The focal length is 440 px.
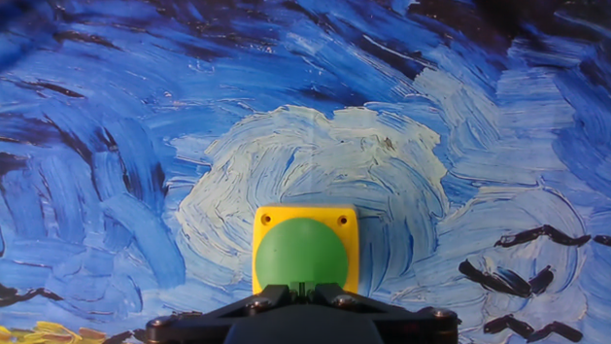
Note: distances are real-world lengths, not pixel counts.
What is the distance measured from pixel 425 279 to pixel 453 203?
63mm

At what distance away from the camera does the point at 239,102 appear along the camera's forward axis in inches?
14.52

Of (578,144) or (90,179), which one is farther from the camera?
(90,179)

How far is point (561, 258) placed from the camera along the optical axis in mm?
335

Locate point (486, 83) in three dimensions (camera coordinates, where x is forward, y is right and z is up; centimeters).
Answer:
(34.6, 14.3, 7.0)

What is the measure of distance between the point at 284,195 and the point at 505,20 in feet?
0.735

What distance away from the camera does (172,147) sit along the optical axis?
0.374 m

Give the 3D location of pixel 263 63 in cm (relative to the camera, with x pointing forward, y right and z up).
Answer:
(36.8, -3.5, 9.1)

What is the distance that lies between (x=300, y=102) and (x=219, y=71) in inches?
2.94

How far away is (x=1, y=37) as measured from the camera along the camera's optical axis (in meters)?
0.394

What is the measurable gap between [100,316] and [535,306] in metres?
0.352

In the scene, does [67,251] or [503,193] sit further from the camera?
[67,251]

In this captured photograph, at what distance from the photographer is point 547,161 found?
0.339 metres

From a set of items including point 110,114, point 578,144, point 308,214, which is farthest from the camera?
point 110,114

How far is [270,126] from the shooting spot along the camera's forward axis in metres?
0.365

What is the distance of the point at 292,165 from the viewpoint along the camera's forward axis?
0.362 m

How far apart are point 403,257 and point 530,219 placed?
0.101m

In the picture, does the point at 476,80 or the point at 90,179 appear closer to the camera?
the point at 476,80

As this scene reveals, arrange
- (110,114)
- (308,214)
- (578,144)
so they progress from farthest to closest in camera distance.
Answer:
1. (110,114)
2. (578,144)
3. (308,214)

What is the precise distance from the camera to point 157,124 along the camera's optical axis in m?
0.376

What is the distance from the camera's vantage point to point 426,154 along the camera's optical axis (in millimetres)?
350

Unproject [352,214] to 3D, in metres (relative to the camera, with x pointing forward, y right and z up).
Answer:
(0.295, 0.031, -0.028)

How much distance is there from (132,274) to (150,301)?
2.7cm
